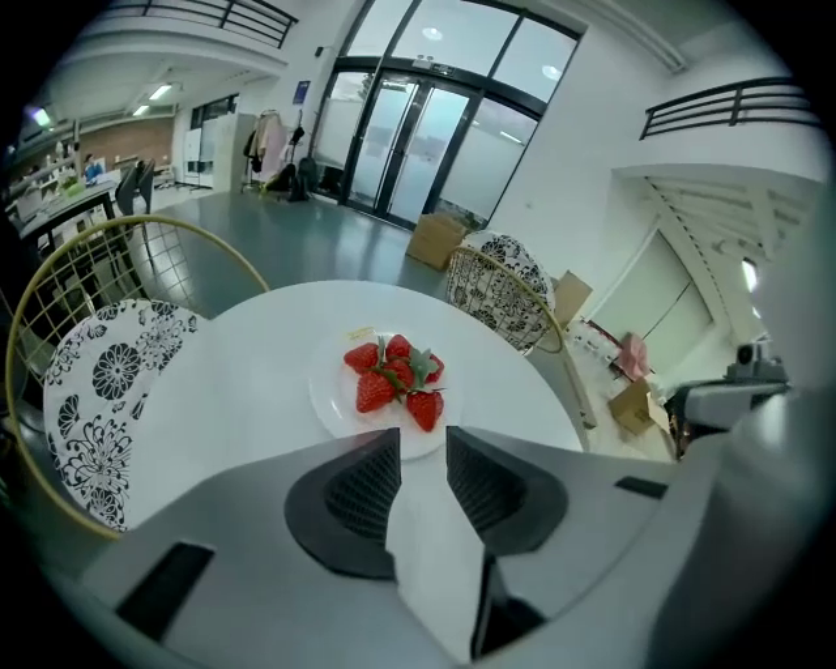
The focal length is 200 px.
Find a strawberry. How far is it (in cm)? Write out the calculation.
Pixel: (425, 408)
Edge pixels: (409, 411), (442, 411)
Size in pixels = 442 - 409 = 33 px
Real size: about 2.7 cm
Distance = focal length * real size / size in pixels = 200 * 2.7 / 33 = 16.4 cm
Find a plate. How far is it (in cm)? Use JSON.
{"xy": [332, 382], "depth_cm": 16.4}
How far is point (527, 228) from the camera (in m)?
2.441
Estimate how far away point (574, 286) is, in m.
2.606
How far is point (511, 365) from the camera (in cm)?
29.6
